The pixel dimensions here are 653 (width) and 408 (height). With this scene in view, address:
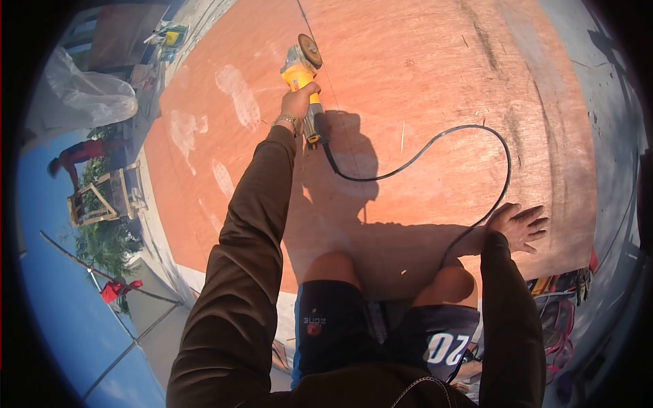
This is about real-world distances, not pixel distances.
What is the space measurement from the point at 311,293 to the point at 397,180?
0.332 metres

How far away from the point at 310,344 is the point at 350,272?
0.682 feet

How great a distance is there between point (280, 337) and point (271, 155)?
1.090m

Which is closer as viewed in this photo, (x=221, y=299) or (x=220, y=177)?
(x=221, y=299)

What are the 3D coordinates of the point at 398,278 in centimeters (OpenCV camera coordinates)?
(17.1, 21.3, 54.2)

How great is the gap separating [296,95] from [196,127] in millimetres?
660

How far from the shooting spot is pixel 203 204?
90.5cm

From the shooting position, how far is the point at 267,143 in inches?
13.68

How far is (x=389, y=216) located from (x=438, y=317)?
10.50 inches

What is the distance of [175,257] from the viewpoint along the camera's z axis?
144.5 centimetres

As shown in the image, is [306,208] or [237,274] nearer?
[237,274]

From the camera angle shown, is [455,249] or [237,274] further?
[455,249]

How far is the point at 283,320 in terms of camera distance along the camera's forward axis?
0.923m

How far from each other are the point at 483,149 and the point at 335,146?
13.92 inches

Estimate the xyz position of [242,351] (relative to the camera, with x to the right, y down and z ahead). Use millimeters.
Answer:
(-90, 141, 145)

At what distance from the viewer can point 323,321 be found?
42.0 centimetres

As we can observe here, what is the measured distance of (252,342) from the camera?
0.152m

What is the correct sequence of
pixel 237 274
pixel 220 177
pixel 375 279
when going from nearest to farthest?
1. pixel 237 274
2. pixel 375 279
3. pixel 220 177

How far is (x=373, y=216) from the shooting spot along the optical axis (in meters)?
0.512

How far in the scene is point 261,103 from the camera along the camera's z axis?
550 mm

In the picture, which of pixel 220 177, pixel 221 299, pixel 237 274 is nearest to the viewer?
pixel 221 299

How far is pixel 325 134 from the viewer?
0.450 metres

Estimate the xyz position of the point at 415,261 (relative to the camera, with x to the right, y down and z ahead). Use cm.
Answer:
(20.8, 15.7, 51.4)
